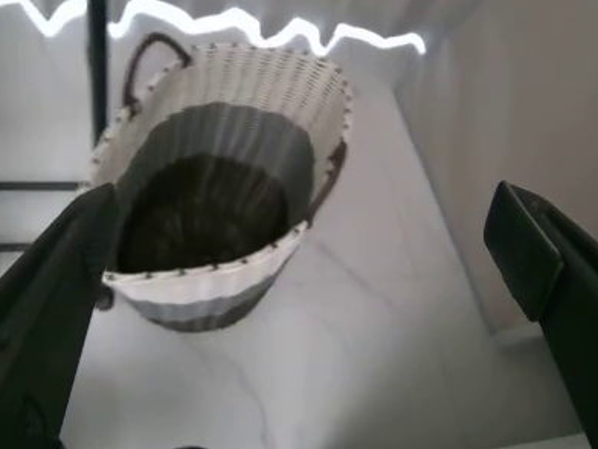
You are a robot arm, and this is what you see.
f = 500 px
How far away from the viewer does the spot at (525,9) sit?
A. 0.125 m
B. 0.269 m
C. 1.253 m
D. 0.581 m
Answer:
C.
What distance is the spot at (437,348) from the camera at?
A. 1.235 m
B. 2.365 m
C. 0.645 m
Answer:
A.
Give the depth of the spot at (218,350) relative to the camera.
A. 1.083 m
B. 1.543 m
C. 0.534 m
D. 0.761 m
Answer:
A.
